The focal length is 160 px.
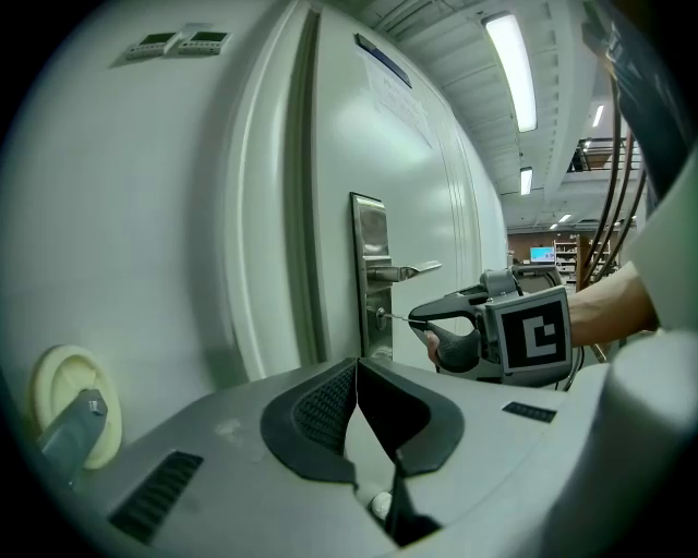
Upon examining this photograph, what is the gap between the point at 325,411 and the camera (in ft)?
0.232

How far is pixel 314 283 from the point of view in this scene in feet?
0.680

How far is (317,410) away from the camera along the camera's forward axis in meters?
0.066

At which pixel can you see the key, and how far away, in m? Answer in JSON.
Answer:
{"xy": [394, 316], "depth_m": 0.297}

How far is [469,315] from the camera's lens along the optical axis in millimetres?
164

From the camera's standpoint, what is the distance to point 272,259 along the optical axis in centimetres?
17.8

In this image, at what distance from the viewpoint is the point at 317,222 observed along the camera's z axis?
20.0cm

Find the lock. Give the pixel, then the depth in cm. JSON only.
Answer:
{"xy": [371, 235], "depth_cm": 24.7}

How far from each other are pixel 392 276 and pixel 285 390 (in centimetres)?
19.2

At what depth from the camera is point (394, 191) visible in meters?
0.300

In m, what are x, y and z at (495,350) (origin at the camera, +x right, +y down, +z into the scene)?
(0.124, 0.062, 0.109)

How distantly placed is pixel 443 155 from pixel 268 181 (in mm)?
695

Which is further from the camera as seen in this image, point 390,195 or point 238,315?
point 390,195

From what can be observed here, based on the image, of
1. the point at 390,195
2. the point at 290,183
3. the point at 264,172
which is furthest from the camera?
the point at 390,195

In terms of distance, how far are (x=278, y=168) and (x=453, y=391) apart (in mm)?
261

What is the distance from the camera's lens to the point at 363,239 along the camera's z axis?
9.32 inches

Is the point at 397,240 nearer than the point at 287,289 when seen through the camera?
No

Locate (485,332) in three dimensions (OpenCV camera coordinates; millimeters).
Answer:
(118, 49, 119)

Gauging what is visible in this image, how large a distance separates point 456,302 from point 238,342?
0.833 ft
